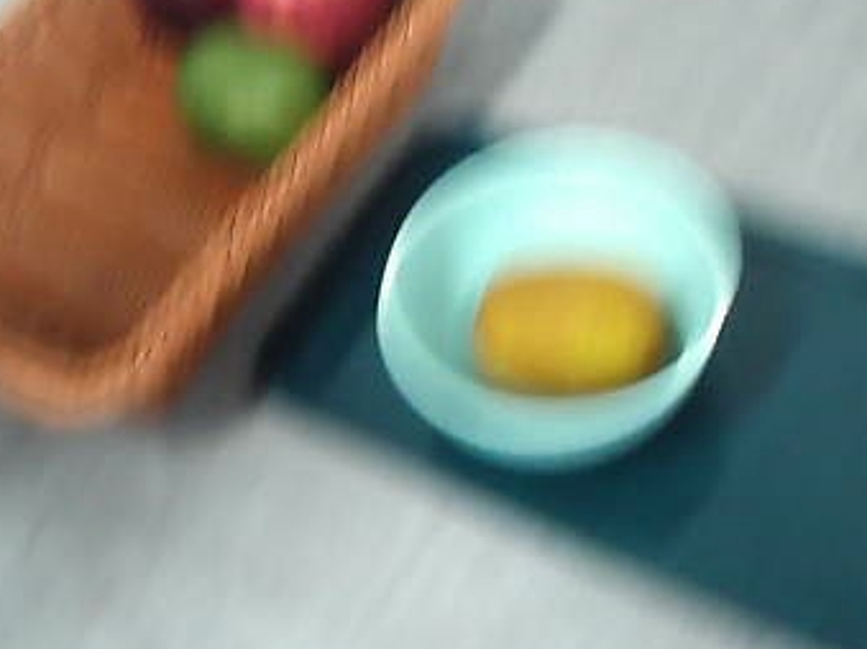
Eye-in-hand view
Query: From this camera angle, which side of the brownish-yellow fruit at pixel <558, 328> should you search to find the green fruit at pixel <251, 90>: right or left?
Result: Left
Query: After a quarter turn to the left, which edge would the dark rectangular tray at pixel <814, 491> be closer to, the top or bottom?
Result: Top
